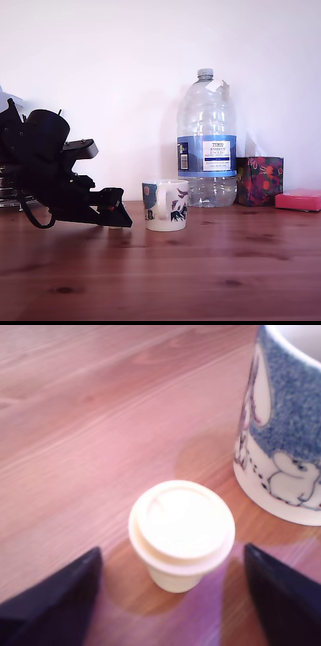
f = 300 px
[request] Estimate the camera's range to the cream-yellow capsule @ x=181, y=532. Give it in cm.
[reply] It's about 10.0 cm away.
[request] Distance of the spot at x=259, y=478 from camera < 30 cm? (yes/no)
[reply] Yes.
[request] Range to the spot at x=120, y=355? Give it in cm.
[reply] Somewhere near 23.7 cm.
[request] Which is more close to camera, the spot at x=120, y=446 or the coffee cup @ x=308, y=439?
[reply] The coffee cup @ x=308, y=439.
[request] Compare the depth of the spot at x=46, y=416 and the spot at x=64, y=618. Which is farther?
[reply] The spot at x=46, y=416, I'd say.
